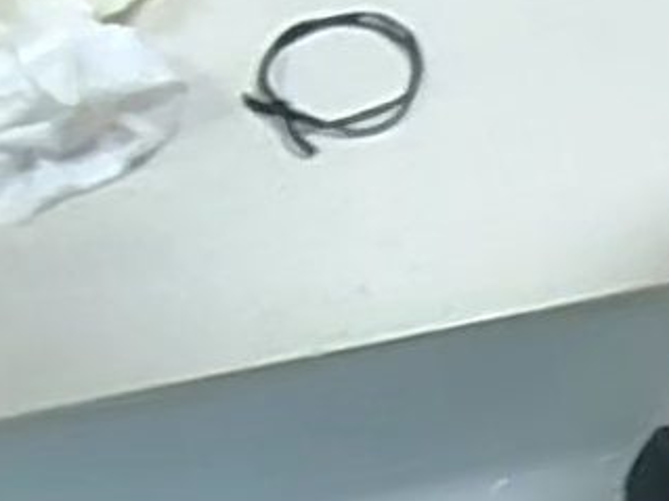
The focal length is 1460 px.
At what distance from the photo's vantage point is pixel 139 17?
23.56 inches

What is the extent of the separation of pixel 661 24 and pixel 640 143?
6.0 centimetres

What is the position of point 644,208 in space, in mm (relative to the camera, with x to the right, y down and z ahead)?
(116, -16, 548)

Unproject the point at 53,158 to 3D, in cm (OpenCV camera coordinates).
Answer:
(-10.8, -3.5, 55.7)

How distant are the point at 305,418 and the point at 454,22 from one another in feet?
0.585

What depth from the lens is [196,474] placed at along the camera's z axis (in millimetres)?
625

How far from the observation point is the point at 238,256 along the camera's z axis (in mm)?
540

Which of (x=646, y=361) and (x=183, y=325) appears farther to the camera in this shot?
(x=646, y=361)

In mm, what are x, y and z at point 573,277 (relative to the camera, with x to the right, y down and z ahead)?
(86, 10, 527)

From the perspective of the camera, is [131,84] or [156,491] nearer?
[131,84]

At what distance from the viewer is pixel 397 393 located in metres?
0.622

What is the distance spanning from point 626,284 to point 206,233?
15.5cm

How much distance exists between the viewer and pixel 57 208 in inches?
21.80

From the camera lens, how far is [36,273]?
1.779ft

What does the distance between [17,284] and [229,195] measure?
86 millimetres

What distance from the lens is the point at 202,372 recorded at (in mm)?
518

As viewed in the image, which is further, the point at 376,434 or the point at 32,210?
the point at 376,434

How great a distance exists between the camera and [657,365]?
610mm

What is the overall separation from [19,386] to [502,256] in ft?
0.590

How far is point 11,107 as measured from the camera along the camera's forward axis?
0.552 meters

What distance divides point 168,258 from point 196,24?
111 mm
